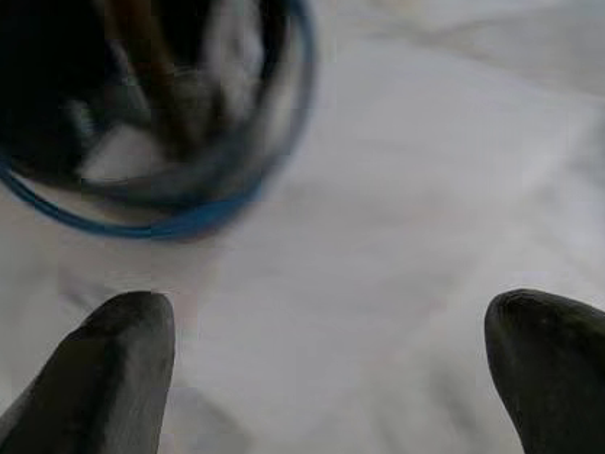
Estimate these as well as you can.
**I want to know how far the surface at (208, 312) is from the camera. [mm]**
689 mm

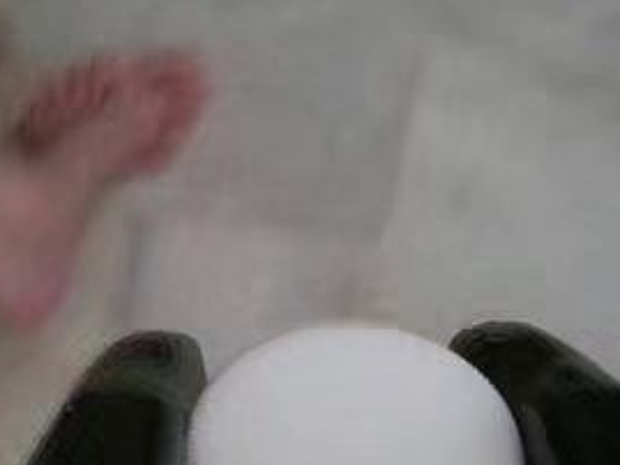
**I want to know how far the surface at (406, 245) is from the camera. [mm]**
680 mm

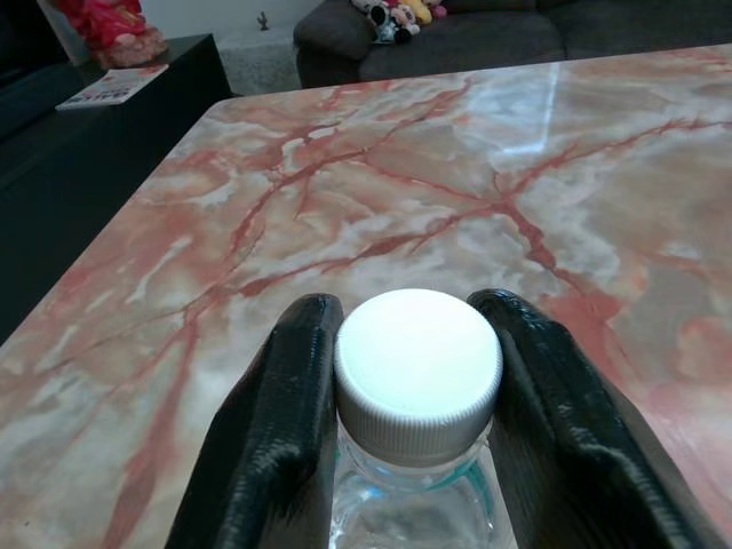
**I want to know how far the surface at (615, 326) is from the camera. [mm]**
245 mm

